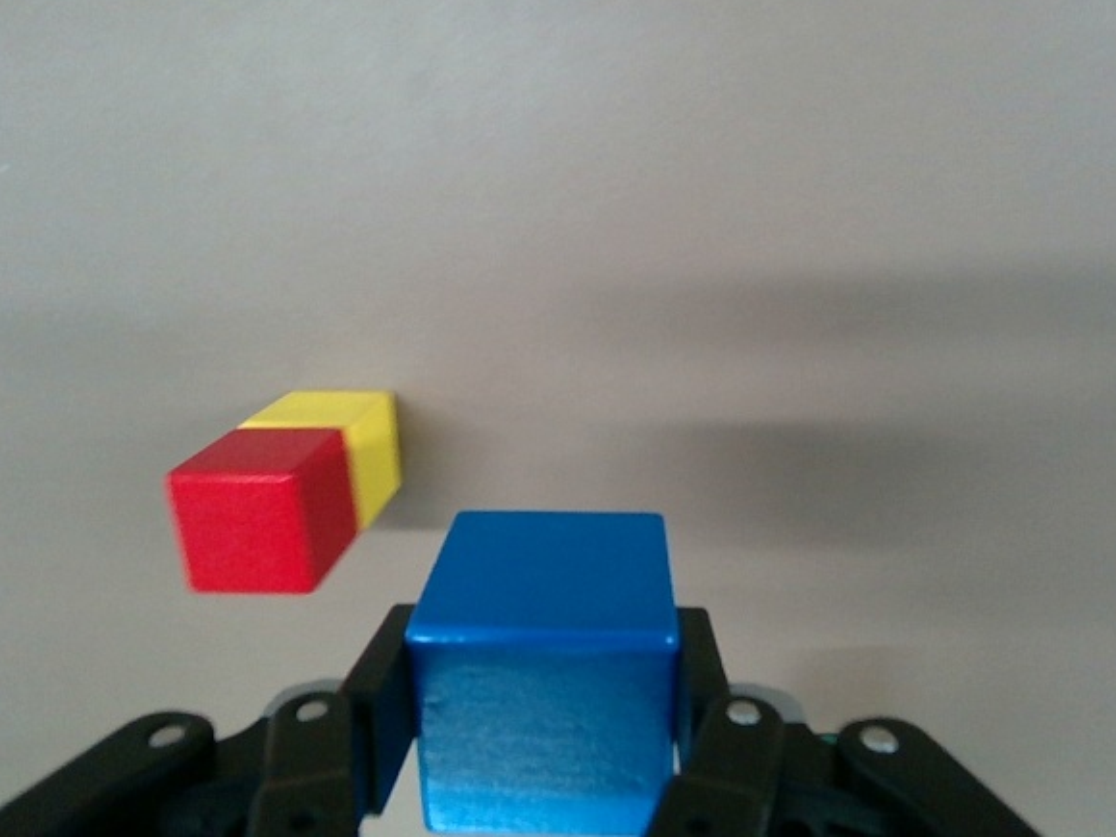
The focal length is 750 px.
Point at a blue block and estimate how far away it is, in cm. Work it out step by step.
Location: (539, 674)
Opposite edges: (412, 674), (678, 674)
Size in the image = 678 - 412 = 266 px
Actual size ≈ 4.9 cm
Depth = focal length × actual size / size in the image = 750 × 4.9 / 266 = 13.8 cm
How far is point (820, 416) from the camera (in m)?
0.341
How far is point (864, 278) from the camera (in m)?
0.321
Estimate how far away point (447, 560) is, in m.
0.161
